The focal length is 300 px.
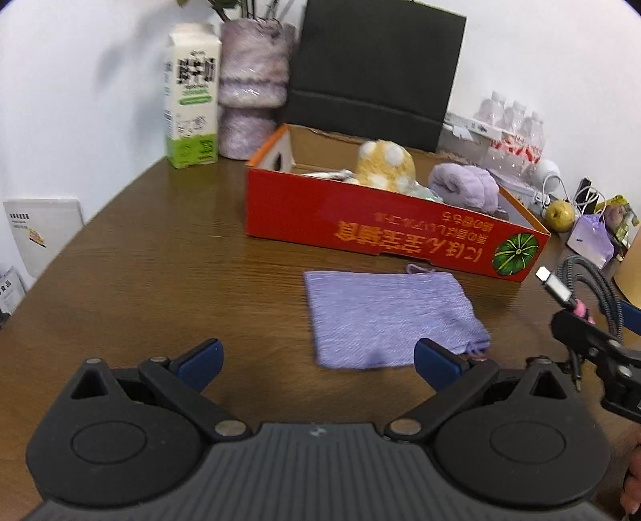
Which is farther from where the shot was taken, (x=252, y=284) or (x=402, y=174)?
(x=402, y=174)

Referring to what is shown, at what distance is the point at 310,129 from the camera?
0.424 m

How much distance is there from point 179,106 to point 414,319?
1.348ft

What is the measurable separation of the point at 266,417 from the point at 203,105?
1.387 ft

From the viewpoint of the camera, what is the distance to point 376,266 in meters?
0.276

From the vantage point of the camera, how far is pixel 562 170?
1.853 feet

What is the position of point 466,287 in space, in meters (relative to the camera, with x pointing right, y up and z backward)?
(0.149, -0.020, -0.276)

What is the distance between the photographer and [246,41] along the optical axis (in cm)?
33.6

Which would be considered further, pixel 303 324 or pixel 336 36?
pixel 336 36

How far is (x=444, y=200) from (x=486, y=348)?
0.188 m

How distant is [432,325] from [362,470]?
187 millimetres

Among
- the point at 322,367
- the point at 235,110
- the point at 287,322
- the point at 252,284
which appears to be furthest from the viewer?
the point at 235,110

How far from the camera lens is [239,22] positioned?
0.316 metres

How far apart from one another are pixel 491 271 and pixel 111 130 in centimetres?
76.3

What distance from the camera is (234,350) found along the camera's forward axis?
0.600 feet

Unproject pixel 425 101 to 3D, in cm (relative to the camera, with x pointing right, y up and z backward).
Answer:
(17.1, 26.5, -40.3)

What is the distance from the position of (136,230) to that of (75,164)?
551mm

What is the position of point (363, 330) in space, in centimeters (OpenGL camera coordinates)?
(3.1, -4.5, -20.6)

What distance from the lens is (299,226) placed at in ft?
0.898

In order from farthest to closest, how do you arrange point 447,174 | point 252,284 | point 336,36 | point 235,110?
point 235,110 → point 336,36 → point 447,174 → point 252,284

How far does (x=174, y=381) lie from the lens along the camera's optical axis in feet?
0.253

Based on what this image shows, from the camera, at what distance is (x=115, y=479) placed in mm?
35

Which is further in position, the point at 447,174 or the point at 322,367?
the point at 447,174
